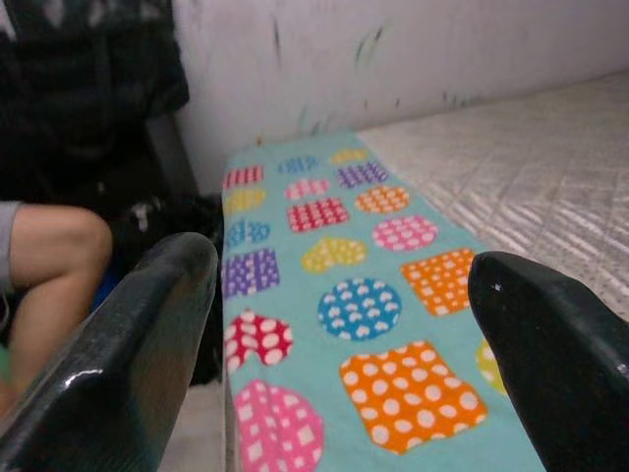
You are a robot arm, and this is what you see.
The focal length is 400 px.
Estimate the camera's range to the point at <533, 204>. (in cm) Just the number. 76.7
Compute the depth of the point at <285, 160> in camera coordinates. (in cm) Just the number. 116.6
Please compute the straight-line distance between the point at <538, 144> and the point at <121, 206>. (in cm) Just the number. 106.3
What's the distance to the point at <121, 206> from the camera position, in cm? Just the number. 100.1
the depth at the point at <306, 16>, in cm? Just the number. 120.9
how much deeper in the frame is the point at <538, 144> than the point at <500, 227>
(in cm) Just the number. 30.3
